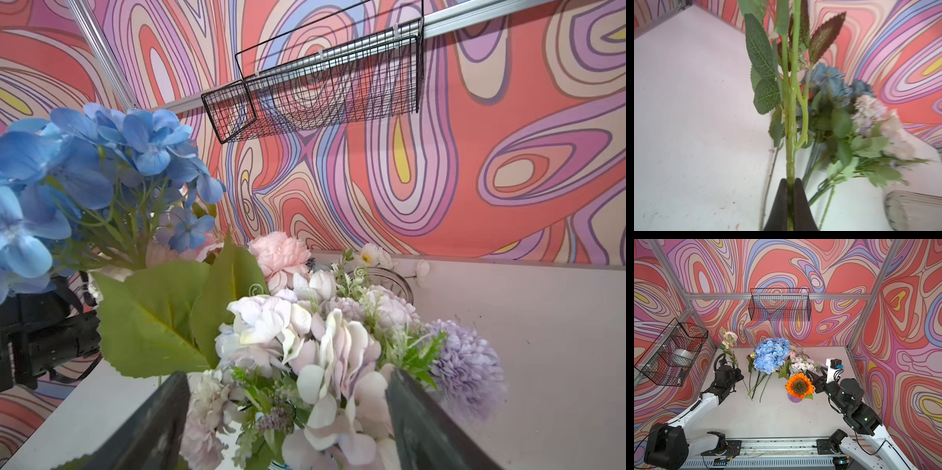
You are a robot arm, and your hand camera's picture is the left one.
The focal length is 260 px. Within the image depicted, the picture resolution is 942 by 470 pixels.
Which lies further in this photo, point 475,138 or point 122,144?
point 475,138

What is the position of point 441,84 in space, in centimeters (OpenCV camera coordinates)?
(23.4, -26.1, 51.1)

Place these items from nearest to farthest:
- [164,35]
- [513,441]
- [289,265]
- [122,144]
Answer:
[122,144]
[289,265]
[513,441]
[164,35]

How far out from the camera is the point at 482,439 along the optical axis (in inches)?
15.12

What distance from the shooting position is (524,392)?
41.8 centimetres

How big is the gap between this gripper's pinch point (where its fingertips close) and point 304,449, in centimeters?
7.9

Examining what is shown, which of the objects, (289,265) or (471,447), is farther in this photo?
(289,265)

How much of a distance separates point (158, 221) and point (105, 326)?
0.077 m

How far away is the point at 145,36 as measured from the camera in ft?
2.112

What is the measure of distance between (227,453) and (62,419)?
645 millimetres

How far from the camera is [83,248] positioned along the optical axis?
0.527 ft

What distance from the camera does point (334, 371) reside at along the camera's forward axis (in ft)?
0.506

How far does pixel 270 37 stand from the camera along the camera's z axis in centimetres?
55.7

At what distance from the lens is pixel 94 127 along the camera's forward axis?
0.477 ft

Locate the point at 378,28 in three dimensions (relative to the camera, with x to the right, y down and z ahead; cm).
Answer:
(11.7, -35.3, 49.3)

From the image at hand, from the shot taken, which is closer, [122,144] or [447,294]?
[122,144]

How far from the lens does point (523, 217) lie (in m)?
0.585

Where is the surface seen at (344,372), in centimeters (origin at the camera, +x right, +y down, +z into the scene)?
(1.6, 7.2, 14.9)

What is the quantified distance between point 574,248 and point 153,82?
1076mm

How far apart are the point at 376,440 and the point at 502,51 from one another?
1.855ft

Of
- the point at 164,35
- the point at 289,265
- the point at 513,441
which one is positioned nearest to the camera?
the point at 289,265

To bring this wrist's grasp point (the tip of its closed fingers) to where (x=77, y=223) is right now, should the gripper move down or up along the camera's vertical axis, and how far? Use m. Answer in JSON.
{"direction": "up", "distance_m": 0.057}

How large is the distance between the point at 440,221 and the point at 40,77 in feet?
3.333

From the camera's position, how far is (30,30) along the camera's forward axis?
55.3 centimetres

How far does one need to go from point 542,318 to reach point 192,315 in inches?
23.04

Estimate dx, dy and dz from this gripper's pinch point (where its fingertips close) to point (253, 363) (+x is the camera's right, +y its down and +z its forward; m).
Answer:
(-0.031, 0.031, 0.081)

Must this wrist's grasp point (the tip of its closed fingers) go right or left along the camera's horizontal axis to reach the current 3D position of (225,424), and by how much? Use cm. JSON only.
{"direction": "left", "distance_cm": 4.9}
